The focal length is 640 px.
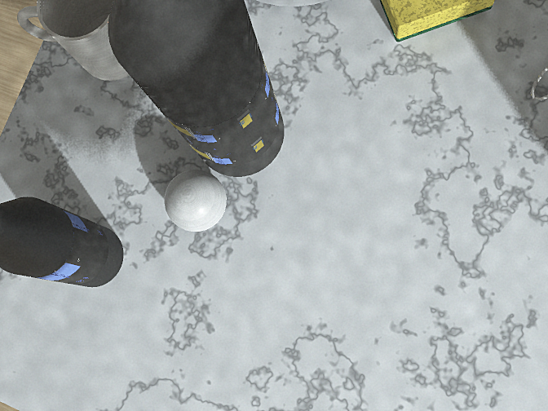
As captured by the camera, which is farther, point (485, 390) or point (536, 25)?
point (536, 25)

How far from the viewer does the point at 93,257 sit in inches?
21.41

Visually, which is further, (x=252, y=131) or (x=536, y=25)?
(x=536, y=25)

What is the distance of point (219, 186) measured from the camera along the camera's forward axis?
57.6cm

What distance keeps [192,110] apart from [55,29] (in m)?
0.25

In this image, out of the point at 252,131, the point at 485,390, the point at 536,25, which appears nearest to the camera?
the point at 252,131

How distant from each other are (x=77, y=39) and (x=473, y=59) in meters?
0.36

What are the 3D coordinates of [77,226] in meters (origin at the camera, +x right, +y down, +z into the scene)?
(-0.159, 0.017, 0.514)

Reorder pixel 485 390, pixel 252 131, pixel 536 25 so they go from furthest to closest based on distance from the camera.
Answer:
pixel 536 25
pixel 485 390
pixel 252 131

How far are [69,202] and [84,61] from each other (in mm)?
138

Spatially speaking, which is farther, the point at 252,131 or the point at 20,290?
the point at 20,290

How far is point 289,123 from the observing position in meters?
0.62

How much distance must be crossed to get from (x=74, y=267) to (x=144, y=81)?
0.656 feet

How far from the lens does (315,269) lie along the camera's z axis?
0.59 m

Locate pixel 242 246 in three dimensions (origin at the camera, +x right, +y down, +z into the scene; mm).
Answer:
(-29, 38, 602)

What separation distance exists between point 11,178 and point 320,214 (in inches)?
12.38

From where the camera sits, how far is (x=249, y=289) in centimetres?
59.4

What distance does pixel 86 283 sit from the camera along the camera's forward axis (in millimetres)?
578

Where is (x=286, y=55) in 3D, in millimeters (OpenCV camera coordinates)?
(12, -147, 633)

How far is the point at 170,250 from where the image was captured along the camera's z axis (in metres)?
0.61

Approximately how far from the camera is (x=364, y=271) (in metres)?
0.58

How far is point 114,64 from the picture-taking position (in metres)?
0.62

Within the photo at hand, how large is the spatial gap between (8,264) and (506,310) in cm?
40.9
